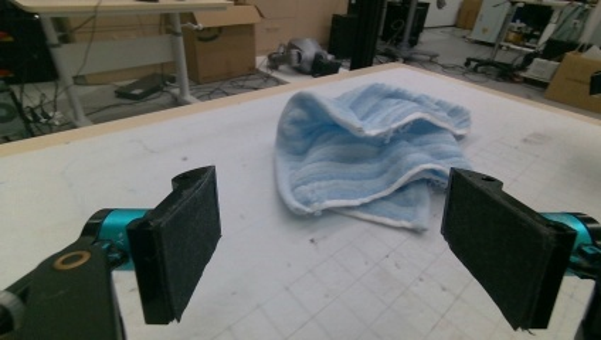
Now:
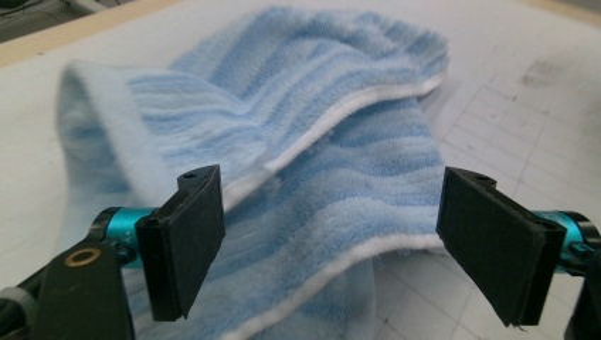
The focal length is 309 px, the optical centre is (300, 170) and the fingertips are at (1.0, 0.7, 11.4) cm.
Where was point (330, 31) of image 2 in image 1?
[404, 96]
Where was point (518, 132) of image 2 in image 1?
[517, 161]
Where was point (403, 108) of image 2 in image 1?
[443, 133]
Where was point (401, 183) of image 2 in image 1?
[442, 165]
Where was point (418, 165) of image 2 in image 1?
[451, 156]
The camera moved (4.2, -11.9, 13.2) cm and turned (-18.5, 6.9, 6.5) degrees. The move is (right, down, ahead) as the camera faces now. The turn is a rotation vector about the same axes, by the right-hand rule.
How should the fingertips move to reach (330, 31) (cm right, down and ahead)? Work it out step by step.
Match in image 1: (404, 96)
Lens distortion: small
Without the rotation = (404, 96) rotated by (18.5, -6.9, -6.5) degrees = (360, -29)
Disparity in y = -29 - 31 = -60 px
Pixels from centre = -29 - 170 = -199 px
Depth = (focal length × move down - pixels from centre × move ahead) / disparity = (309 × (-11.9) - (-199) × 13.2) / (-60) = (-3677.1 - (-2626.8)) / (-60) = -1050.3 / (-60) = 17.5 cm
Right of the camera = (x - centre x) × depth / focal length = (330 - 300) × 17.5 / 309 = 1.7 cm
Down from the camera = (y - centre y) × depth / focal length = (31 - 170) × 17.5 / 309 = -7.9 cm
Offset = (right, down, depth) - fingertips = (1.7, -7.9, 17.5) - (1.0, 0.7, 11.4) = (0.7, -8.6, 6.1) cm
Between the fingers? no
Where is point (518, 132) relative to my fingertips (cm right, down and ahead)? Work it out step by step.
Match in image 1: (517, 161)
Lens distortion: small
Without the rotation = (517, 161) rotated by (18.5, -6.9, -6.5) degrees = (471, 38)
Disparity in y = 38 - 132 = -94 px
Pixels from centre = 38 - 170 = -132 px
Depth = (focal length × move down - pixels from centre × move ahead) / disparity = (309 × (-11.9) - (-132) × 13.2) / (-94) = (-3677.1 - (-1742.4)) / (-94) = -1934.7 / (-94) = 20.6 cm
Right of the camera ≈ 14.7 cm
Down from the camera ≈ -2.5 cm
Offset = (right, down, depth) - fingertips = (14.7, -2.5, 20.6) - (1.0, 0.7, 11.4) = (13.7, -3.2, 9.2) cm
Between the fingers? no
